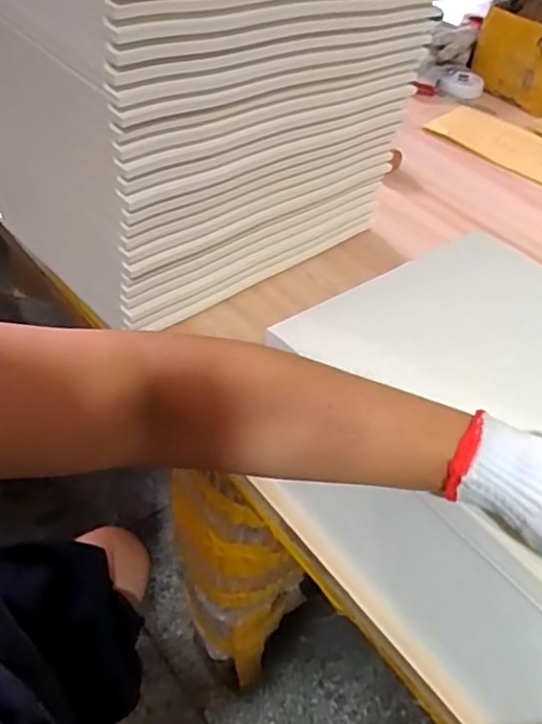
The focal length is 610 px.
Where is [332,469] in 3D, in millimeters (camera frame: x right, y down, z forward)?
(36, 59, 351)

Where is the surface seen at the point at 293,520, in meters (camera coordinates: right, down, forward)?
(0.019, 0.125, 0.503)

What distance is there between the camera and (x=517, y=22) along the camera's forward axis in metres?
1.091

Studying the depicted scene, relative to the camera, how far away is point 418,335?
47.5 cm

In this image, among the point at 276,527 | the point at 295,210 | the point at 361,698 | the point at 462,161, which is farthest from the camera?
the point at 361,698

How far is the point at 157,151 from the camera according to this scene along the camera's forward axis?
0.474m

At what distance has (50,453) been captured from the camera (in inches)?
12.96

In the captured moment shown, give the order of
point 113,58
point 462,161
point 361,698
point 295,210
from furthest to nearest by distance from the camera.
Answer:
point 361,698 → point 462,161 → point 295,210 → point 113,58

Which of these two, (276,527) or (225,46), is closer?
(225,46)

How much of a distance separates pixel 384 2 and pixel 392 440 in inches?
16.75

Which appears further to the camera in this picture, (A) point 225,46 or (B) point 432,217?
(B) point 432,217

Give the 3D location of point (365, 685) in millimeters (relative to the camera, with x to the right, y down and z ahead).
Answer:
(183, 605, 1202)

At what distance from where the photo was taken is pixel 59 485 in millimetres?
1420

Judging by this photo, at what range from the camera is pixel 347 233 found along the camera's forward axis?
0.756 meters

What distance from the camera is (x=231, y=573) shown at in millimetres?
795

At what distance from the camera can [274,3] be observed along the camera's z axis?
45.9 cm

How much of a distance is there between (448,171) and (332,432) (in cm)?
75.8

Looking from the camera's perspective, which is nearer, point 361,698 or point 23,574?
point 23,574

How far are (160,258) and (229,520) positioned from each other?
1.052 ft

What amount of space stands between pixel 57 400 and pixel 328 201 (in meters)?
0.456

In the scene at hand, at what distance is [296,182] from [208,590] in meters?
0.545

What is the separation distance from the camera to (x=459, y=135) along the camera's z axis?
105.0 centimetres

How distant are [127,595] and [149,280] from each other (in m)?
0.426
